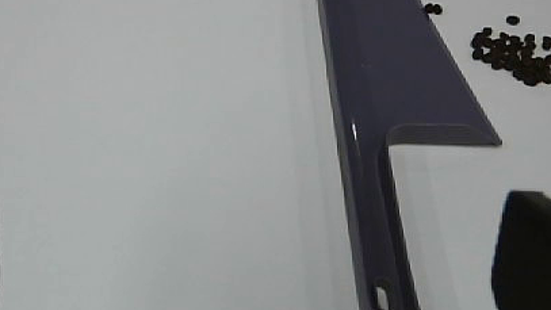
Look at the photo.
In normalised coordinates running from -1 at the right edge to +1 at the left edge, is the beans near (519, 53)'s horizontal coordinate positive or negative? negative
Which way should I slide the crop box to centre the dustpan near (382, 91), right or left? right
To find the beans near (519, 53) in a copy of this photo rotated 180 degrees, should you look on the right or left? left
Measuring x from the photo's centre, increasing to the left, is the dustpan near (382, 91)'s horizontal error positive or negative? negative
